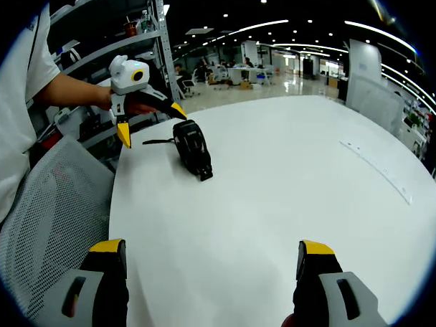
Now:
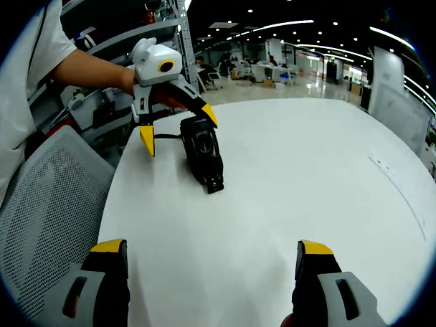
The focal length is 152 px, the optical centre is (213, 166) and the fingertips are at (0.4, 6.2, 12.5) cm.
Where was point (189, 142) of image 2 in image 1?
[182, 141]
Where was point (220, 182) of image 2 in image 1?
[209, 171]
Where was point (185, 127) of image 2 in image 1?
[177, 130]
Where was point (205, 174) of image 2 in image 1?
[197, 166]
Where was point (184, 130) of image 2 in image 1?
[177, 132]
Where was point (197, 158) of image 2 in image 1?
[189, 153]
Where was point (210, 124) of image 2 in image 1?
[196, 126]
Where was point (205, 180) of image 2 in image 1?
[197, 170]
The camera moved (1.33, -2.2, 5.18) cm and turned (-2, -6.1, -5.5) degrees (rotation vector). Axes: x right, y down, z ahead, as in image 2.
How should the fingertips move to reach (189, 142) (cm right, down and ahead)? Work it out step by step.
In image 1: (182, 141)
Lens distortion: small
Without the rotation = (182, 141) rotated by (2, 6.1, 5.5) degrees = (201, 134)
Shift in x = 201 − 189 = 12 px
Pixels from centre = 201 − 213 = -12 px
Depth = (focal length × move right − pixels from centre × move ahead) / shift = (152 × 1.33 − (-12) × 5.18) / 12 = (202.16 − (-62.16)) / 12 = 264.32 / 12 = 22.0 cm
Right of the camera = (x − centre x) × depth / focal length = (189 − 213) × 22.0 / 152 = -3.5 cm
Down from the camera = (y − centre y) × depth / focal length = (142 − 166) × 22.0 / 152 = -3.5 cm
Offset = (right, down, depth) − fingertips = (-3.5, -3.5, 22.0) − (0.4, 6.2, 12.5) = (-3.9, -9.7, 9.5) cm
Between the fingers? no
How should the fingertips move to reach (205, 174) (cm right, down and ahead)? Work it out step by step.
In image 1: (197, 166)
Lens distortion: small
Without the rotation = (197, 166) rotated by (2, 6.1, 5.5) degrees = (214, 160)
Shift in y = 160 − 174 = -14 px
Pixels from centre = 160 − 166 = -6 px
Depth = (focal length × move down − pixels from centre × move ahead) / shift = (152 × (-2.2) − (-6) × 5.18) / (-14) = (-334.4 − (-31.08)) / (-14) = -303.32 / (-14) = 21.7 cm
Right of the camera = (x − centre x) × depth / focal length = (205 − 213) × 21.7 / 152 = -1.1 cm
Down from the camera = (y − centre y) × depth / focal length = (174 − 166) × 21.7 / 152 = 1.1 cm
Offset = (right, down, depth) − fingertips = (-1.1, 1.1, 21.7) − (0.4, 6.2, 12.5) = (-1.5, -5.1, 9.2) cm
Between the fingers? no
